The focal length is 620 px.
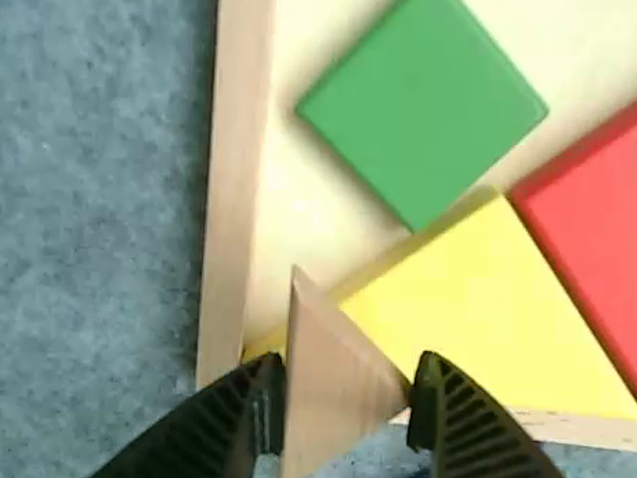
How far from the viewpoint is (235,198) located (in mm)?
128

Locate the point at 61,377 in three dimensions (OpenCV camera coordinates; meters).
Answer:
(-0.061, 0.033, 0.148)

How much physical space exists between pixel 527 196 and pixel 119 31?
0.087m

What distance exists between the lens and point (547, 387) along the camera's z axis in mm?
141

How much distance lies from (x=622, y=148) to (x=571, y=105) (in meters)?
0.013

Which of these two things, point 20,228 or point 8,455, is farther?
point 8,455

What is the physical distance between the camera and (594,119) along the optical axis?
12.7cm

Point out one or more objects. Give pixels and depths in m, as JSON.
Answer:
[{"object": "green square", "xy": [423, 96], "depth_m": 0.118}, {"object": "square wooden tray", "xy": [232, 159], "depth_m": 0.125}, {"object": "yellow triangle", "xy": [485, 318], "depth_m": 0.135}, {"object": "plain tan triangle", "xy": [333, 372], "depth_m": 0.113}]

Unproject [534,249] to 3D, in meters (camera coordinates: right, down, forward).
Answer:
(0.045, 0.002, 0.129)

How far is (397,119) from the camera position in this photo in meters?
0.120

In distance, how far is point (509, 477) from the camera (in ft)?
0.288

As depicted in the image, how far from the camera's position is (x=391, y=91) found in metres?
0.118

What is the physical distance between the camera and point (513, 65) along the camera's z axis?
0.115 metres

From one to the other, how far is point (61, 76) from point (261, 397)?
0.075 m

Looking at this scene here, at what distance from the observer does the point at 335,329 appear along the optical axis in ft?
0.362

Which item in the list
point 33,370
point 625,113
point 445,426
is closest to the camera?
point 445,426

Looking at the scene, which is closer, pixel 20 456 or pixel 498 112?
pixel 498 112
